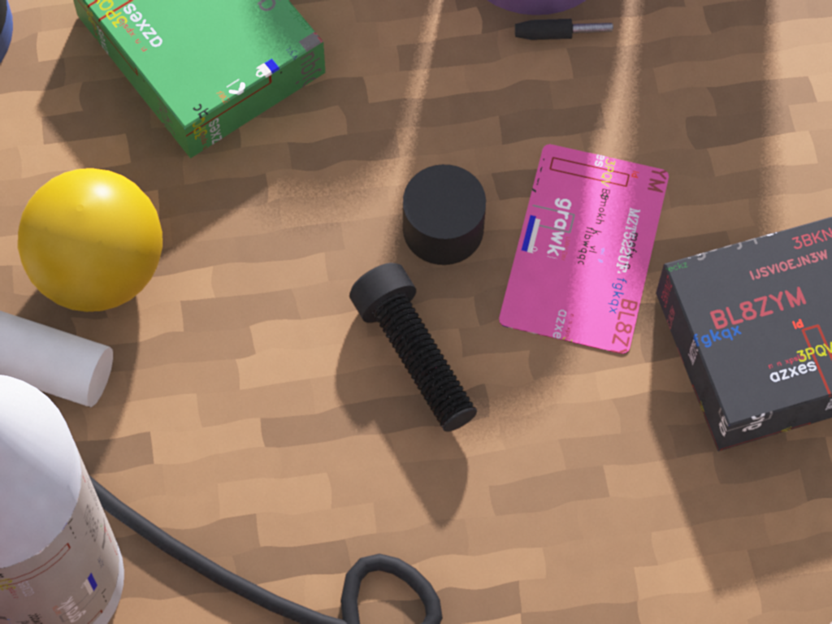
Edge to edge, how wide is the card, in millimetres?
54 millimeters
How wide do my fingers need to spread to hold the ball, in millimetres?
56 millimeters
